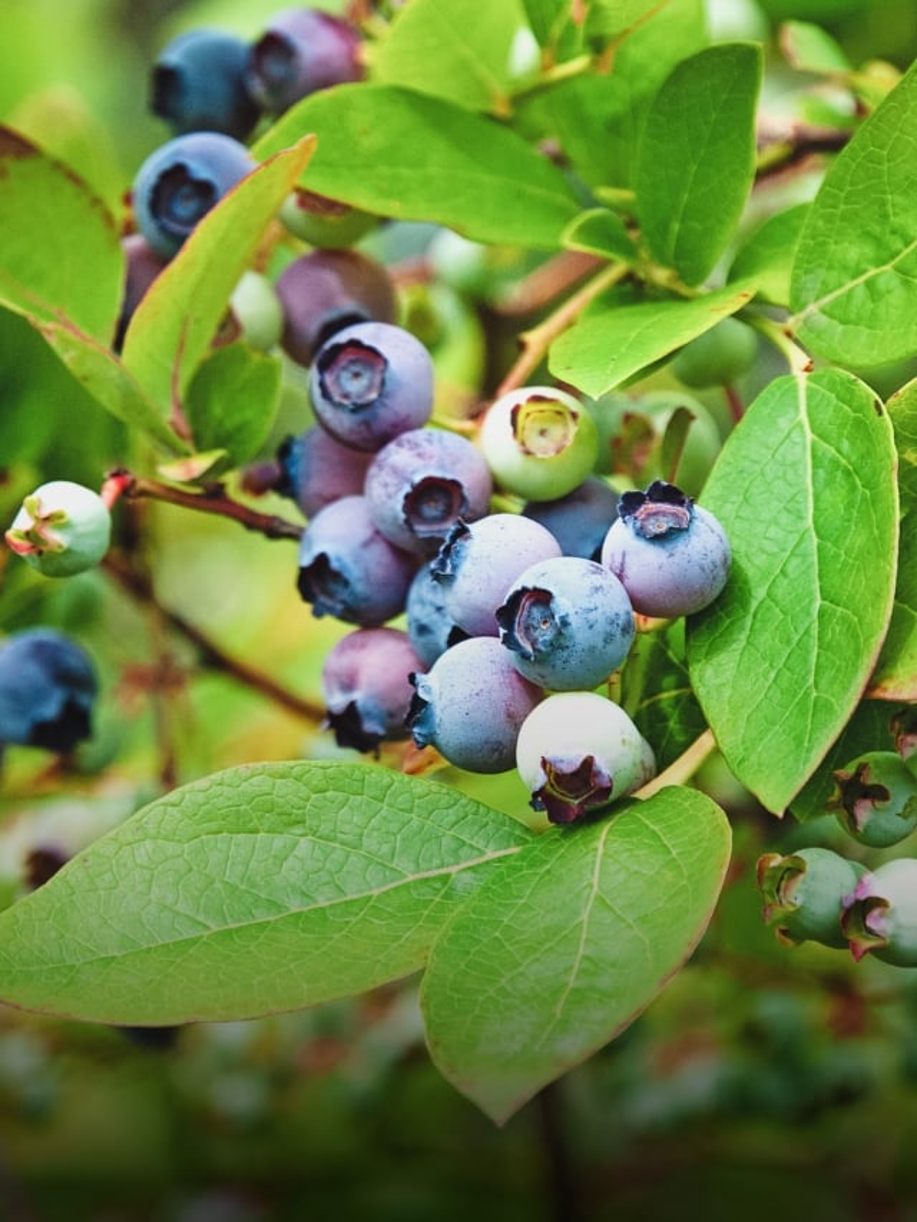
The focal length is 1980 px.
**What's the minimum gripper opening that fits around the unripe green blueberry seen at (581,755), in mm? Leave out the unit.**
14

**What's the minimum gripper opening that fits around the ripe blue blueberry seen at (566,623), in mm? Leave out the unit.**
14

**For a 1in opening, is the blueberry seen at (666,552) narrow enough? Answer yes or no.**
Yes

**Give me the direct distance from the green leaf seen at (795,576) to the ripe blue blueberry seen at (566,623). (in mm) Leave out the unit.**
24

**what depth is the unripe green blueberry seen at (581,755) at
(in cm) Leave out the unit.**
19.8

